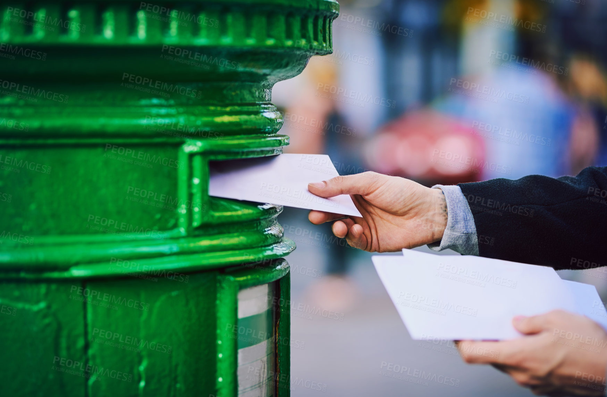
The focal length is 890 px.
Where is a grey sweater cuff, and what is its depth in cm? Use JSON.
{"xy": [457, 224], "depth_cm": 106.7}
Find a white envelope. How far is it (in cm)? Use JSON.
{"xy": [467, 295], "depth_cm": 83.9}
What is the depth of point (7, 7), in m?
0.726
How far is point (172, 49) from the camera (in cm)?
75.2
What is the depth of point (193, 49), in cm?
75.7
